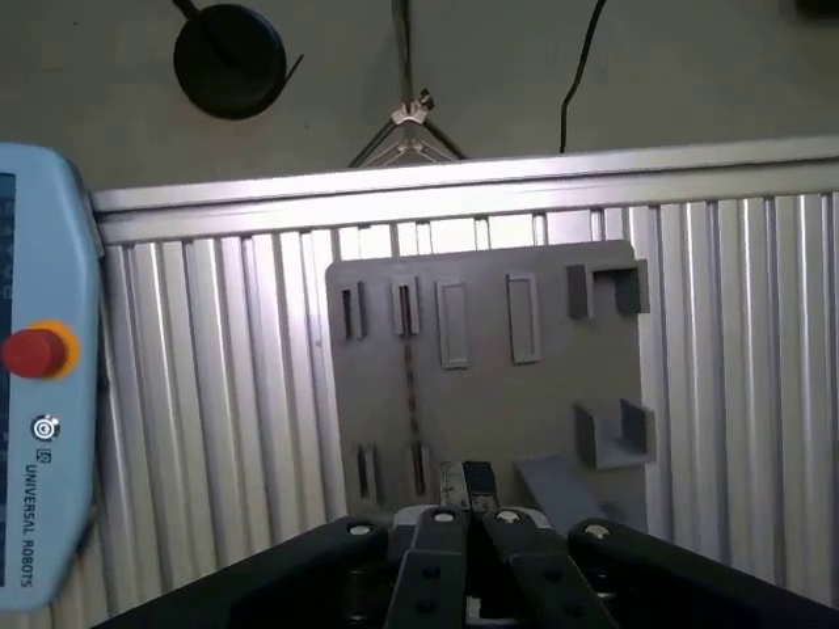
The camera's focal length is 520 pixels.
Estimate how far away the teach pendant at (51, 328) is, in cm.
32.8
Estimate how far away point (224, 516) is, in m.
0.358
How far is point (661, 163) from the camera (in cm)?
34.9
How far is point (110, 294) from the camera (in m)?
0.347
